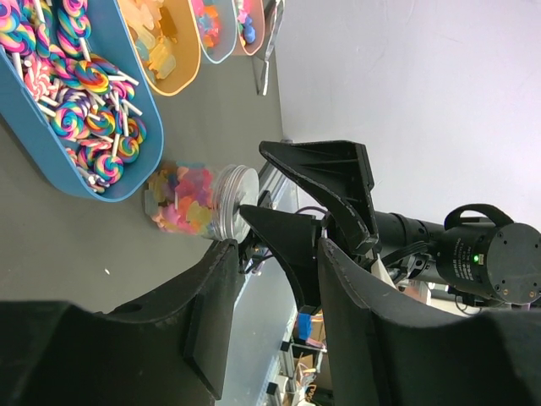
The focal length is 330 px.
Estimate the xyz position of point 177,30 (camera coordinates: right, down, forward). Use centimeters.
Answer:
(-10.2, -18.3, 34.6)

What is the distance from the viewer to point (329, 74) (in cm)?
73.6

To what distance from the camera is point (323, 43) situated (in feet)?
2.300

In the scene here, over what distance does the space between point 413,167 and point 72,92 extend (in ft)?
2.449

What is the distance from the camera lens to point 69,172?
228 millimetres

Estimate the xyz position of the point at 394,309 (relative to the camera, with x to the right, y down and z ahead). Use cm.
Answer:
(2.5, 2.3, 7.0)

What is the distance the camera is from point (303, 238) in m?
0.338

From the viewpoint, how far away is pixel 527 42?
0.597m

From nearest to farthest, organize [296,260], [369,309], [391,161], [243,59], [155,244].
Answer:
[369,309], [296,260], [155,244], [243,59], [391,161]

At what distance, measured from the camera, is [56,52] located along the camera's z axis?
235 mm

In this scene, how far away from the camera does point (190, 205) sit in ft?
1.124

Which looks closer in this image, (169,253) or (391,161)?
(169,253)

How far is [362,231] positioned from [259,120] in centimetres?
47.7

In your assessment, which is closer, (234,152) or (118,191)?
(118,191)

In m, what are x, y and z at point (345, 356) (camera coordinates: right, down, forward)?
(0.019, 0.041, 0.089)

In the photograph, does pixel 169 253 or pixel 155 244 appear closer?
pixel 155 244

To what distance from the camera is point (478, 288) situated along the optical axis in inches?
9.20

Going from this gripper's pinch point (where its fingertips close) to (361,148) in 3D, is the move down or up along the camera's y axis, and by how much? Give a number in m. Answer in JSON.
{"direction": "up", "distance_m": 0.066}

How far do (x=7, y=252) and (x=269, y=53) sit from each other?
49.1 cm

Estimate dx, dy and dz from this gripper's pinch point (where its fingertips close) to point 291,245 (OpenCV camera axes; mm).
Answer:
(15, 22, 178)

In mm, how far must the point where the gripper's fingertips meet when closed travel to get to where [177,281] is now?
62

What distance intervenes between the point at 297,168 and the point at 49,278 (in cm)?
21.8

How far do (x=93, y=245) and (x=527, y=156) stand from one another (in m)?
0.838

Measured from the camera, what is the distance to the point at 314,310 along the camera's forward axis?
0.304 m

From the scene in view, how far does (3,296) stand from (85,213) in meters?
0.085

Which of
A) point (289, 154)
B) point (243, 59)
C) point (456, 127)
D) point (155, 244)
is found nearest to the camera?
point (289, 154)

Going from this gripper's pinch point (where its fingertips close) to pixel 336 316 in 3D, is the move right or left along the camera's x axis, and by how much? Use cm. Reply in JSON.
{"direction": "right", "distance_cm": 1.8}
